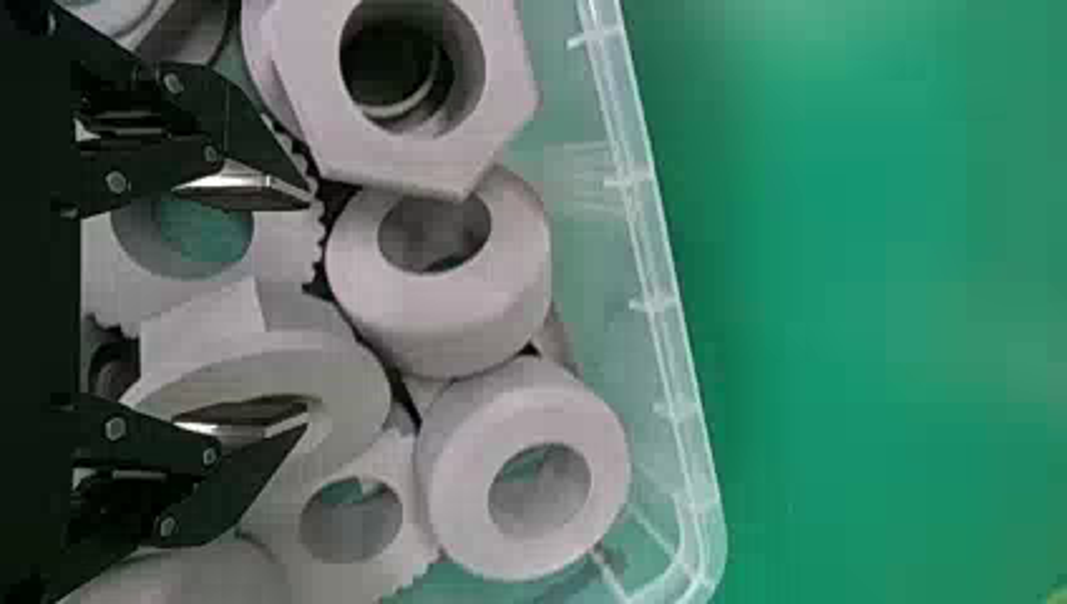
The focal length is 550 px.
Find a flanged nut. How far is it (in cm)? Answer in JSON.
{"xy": [413, 111], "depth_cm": 24.1}
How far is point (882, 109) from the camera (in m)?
0.397
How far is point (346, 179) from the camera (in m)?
0.188
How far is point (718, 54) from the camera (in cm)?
34.5
